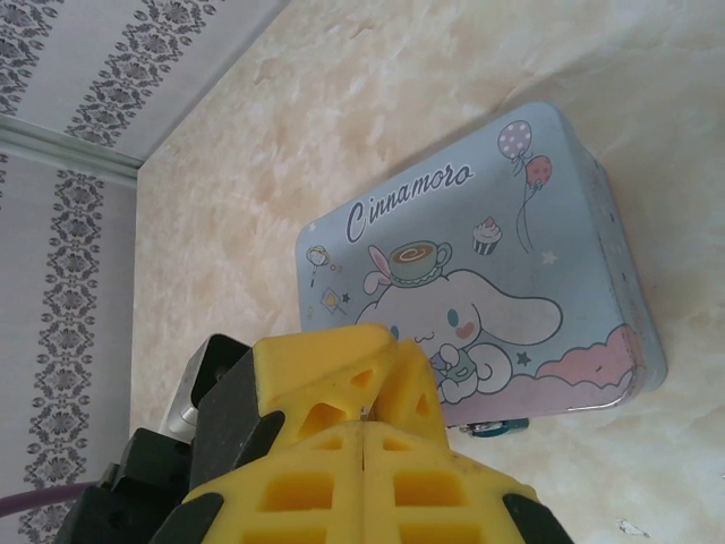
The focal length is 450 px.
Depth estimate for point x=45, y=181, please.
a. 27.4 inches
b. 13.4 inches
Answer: a. 27.4 inches
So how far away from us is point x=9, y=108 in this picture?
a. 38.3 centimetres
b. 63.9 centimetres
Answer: b. 63.9 centimetres
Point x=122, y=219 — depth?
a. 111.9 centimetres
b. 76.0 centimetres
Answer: b. 76.0 centimetres
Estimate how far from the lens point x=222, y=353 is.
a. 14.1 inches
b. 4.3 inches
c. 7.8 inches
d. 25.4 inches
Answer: c. 7.8 inches
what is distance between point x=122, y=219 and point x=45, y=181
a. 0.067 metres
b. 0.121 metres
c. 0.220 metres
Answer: b. 0.121 metres
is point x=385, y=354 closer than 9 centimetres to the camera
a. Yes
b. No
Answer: b. No
